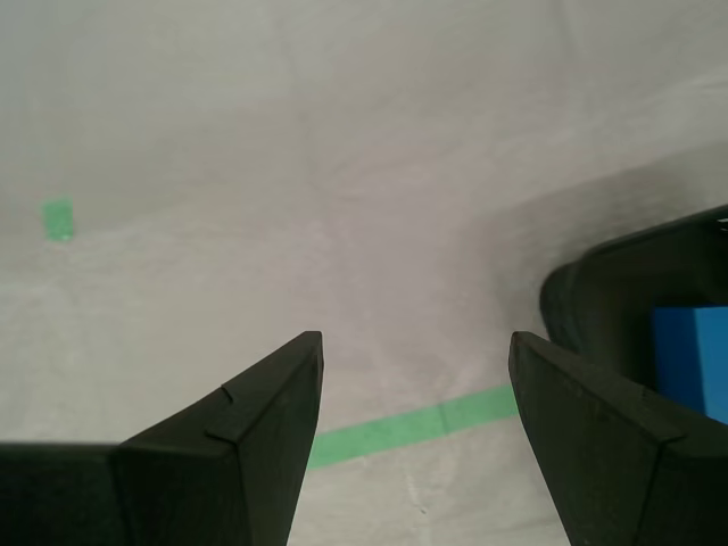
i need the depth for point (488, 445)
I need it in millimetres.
Maybe 270 millimetres.

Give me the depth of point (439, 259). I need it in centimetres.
28 centimetres, roughly.

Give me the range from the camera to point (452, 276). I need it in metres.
0.28 metres or so.

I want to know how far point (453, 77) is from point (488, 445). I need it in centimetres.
They're about 23 centimetres apart.

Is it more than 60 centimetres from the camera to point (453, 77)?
no

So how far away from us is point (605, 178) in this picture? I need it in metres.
Roughly 0.28 metres.

